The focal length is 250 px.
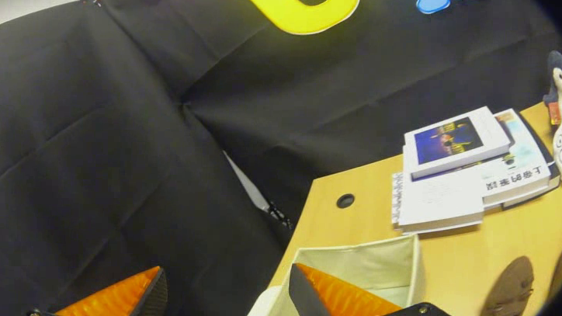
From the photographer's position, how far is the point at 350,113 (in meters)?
0.76

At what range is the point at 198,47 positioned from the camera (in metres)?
0.77

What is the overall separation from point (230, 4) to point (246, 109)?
422 mm

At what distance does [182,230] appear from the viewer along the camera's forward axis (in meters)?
0.75

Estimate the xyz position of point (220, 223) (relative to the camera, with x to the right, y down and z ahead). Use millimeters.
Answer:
(-212, 275, 877)

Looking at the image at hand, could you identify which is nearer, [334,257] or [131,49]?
[334,257]

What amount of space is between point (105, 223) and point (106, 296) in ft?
2.08

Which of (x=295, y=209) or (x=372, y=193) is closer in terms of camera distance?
(x=372, y=193)

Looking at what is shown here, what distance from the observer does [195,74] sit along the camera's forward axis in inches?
33.36

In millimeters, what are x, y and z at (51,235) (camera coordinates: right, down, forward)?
(-564, 224, 416)

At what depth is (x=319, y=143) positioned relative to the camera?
860 millimetres

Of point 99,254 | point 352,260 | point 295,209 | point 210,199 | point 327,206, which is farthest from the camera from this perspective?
point 295,209

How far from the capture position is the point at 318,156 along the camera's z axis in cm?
88.3

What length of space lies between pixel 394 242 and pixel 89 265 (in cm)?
70.0

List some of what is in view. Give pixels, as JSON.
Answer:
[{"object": "wooden table", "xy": [468, 254]}]

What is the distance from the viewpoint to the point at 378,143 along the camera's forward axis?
30.89 inches

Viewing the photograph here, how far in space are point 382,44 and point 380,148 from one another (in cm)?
37.1

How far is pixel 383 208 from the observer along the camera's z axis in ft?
1.92
